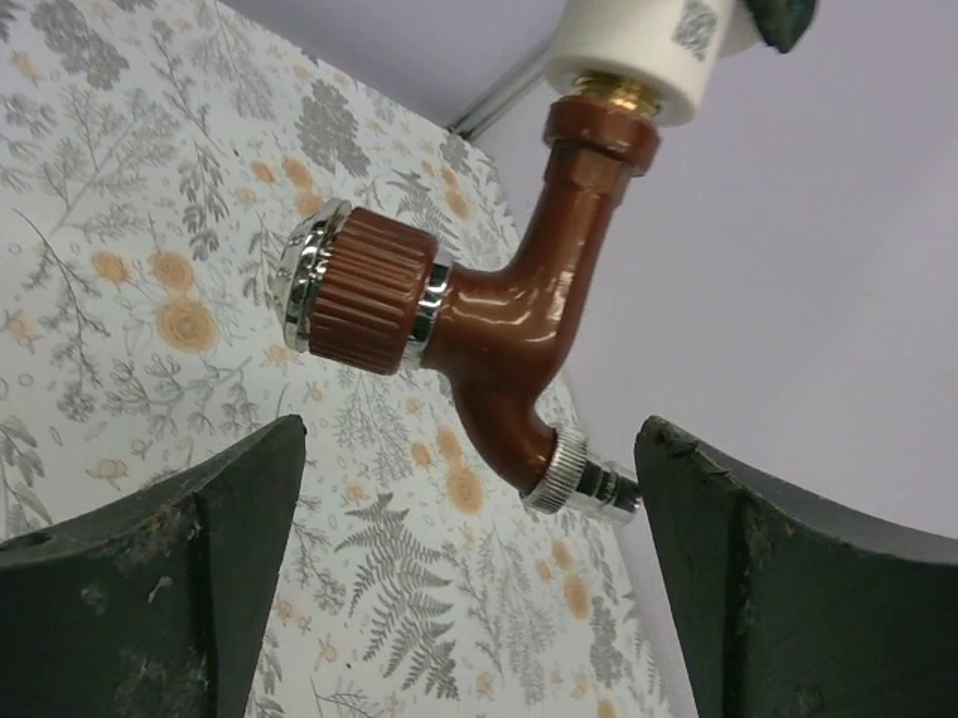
[request] In a straight line, how far is the tap from the fingertips?
[reply] 45 mm
[request] find the forward offset of the small white cylindrical pipe fitting from the fingertips along the tool axis
[reply] 43 mm
[request] How far laterally do the gripper fingers have to travel to be aligned with the small white cylindrical pipe fitting?
[reply] 41 mm right
